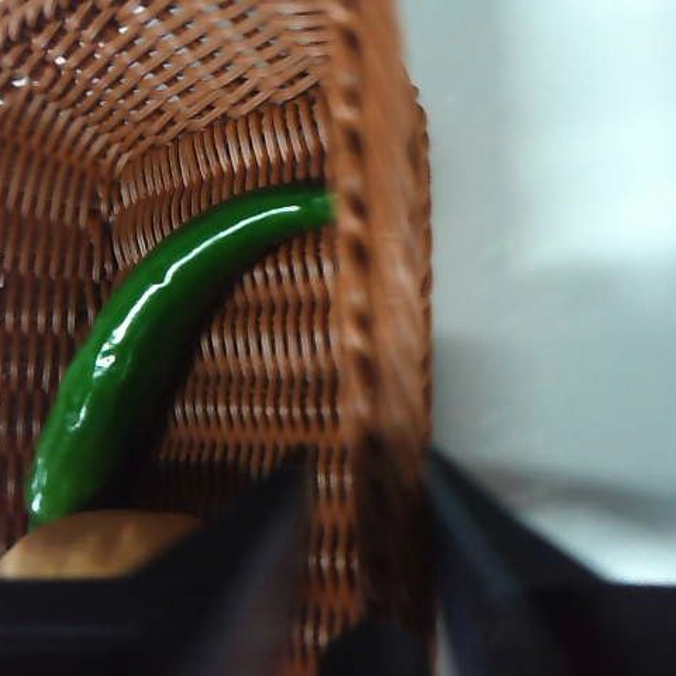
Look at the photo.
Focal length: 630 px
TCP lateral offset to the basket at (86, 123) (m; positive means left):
+0.102
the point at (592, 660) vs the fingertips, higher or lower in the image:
lower
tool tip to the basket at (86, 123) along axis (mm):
141
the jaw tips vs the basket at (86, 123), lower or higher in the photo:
lower
